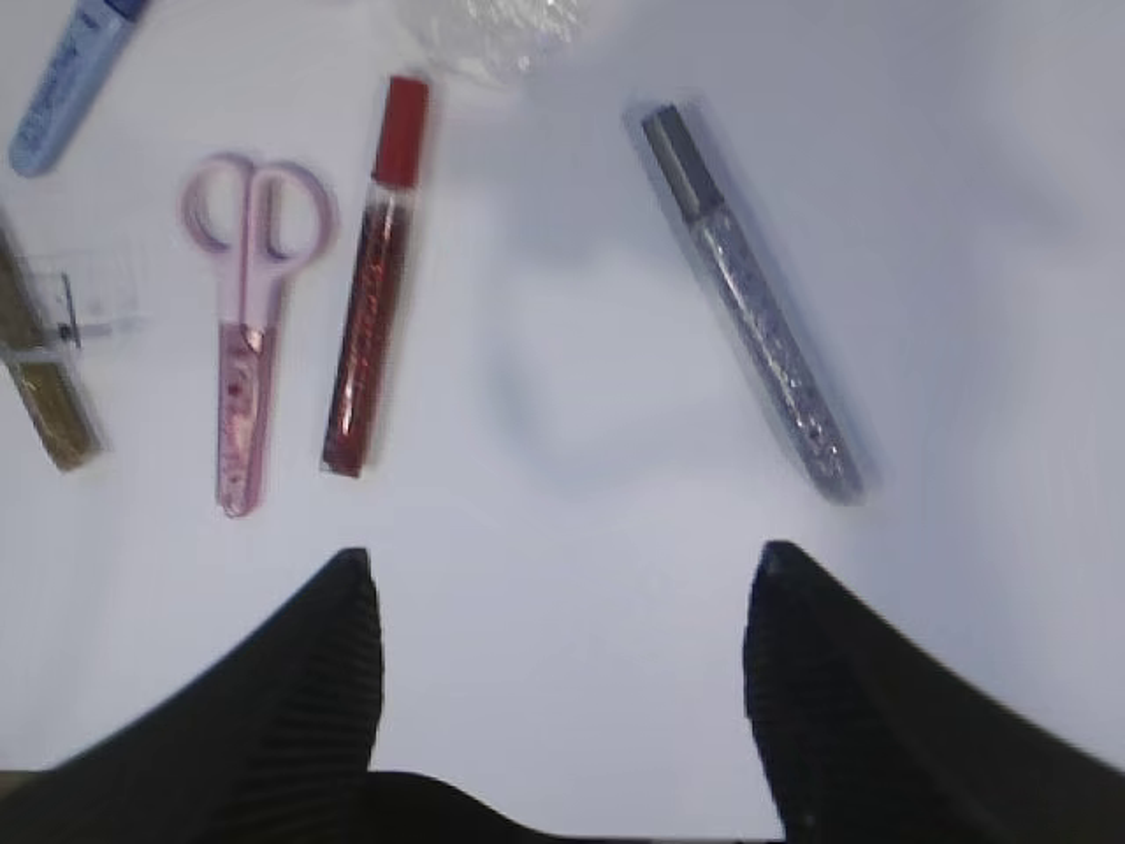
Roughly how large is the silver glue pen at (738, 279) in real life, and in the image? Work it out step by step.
Actual span ~ 13.1 cm
Edges: (655, 113), (849, 503)
Span in the image = sqrt((849 - 655)**2 + (503 - 113)**2) = 436 px
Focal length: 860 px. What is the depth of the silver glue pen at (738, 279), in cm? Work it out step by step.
Depth = focal length * actual span / span in the image = 860 * 13.1 / 436 = 25.8 cm
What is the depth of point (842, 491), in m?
0.263
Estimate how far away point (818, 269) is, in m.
0.263
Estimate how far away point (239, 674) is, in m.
0.085
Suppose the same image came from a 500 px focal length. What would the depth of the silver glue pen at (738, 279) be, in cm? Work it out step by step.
Depth = focal length * actual span / span in the image = 500 * 13.1 / 436 = 15.0 cm
